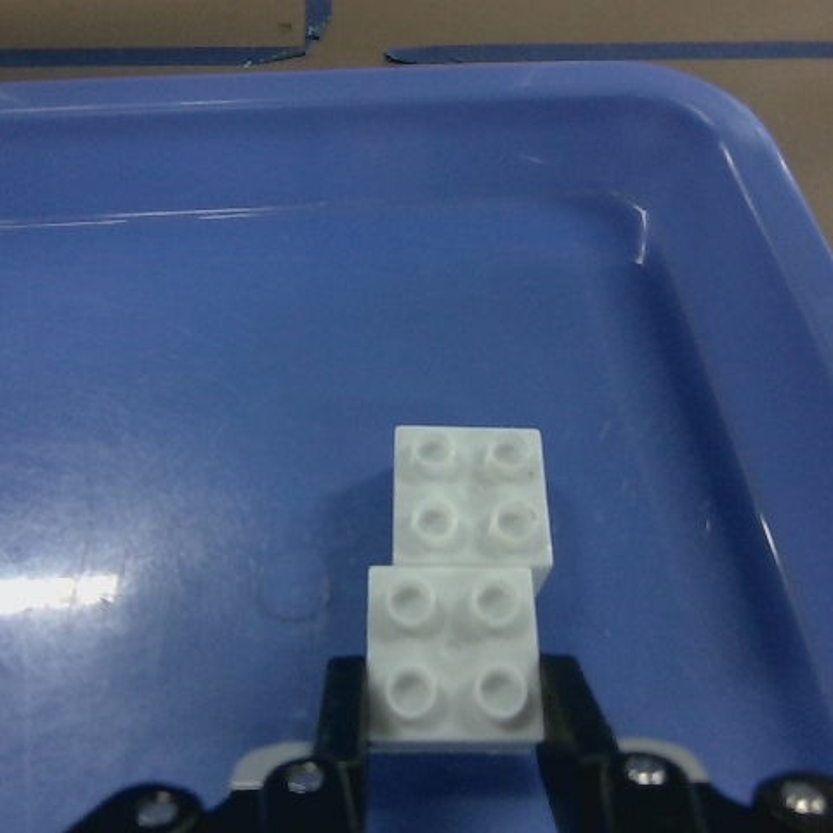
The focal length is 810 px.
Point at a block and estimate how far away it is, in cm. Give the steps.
Pixel: (452, 642)
Edges: (454, 568), (454, 750)
Size in pixels = 750 - 568 = 182 px
Actual size: about 3.2 cm
Distance = focal length * actual size / size in pixels = 810 * 3.2 / 182 = 14.2 cm
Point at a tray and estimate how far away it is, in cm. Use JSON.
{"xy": [148, 313], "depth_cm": 21.6}
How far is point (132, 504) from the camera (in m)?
0.19
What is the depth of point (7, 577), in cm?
17.6
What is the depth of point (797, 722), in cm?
16.3
